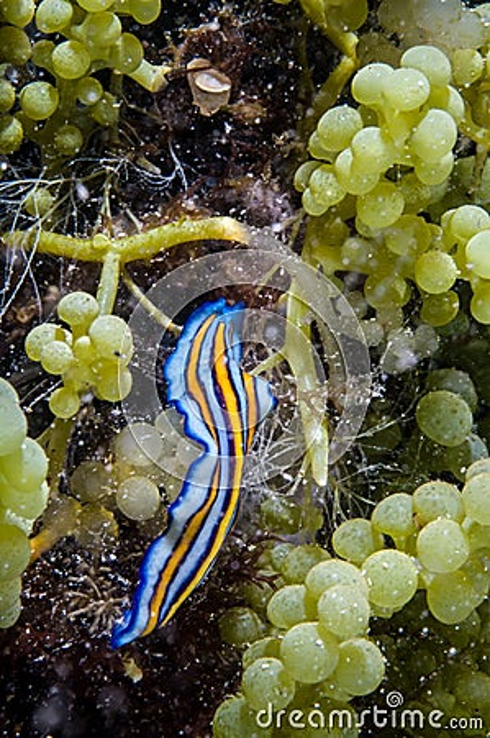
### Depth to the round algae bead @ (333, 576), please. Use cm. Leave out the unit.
7.9

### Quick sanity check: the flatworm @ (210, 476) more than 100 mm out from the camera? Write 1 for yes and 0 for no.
0

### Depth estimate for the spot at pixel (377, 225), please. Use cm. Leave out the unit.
8.6

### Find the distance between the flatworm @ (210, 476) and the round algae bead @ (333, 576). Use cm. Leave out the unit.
1.0

